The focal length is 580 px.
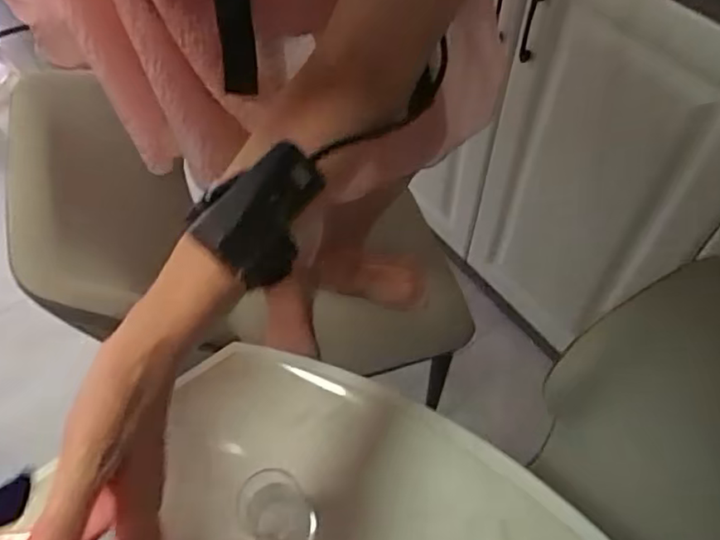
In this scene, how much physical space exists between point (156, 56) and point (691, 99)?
659 millimetres

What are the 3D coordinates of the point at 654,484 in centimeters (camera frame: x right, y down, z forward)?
(42.0, 30.4, 82.2)

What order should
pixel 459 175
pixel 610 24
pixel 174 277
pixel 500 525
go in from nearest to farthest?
pixel 174 277
pixel 500 525
pixel 610 24
pixel 459 175

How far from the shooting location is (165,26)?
19.84 inches

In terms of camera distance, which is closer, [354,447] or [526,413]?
[354,447]

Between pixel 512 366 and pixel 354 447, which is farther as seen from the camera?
pixel 512 366

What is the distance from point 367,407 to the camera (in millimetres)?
581

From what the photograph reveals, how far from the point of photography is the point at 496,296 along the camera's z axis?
4.453ft

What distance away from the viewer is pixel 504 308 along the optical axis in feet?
4.380

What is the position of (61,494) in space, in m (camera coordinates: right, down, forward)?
(-0.124, 0.093, 0.253)

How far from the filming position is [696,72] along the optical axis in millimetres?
725

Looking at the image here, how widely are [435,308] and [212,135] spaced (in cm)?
53.7

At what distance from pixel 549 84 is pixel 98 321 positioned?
28.66 inches

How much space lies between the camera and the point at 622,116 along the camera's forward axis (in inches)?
32.69

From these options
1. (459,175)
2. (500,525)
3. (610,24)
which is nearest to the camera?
(500,525)

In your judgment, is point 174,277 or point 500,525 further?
point 500,525

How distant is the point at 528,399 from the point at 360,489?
80.3cm

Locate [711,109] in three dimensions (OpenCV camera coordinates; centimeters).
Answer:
(45.3, -20.7, 71.8)

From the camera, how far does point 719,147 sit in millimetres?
715

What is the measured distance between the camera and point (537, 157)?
1.007 meters

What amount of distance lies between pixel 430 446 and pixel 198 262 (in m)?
0.333

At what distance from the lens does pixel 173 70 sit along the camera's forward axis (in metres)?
0.531

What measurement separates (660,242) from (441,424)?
1.634 ft
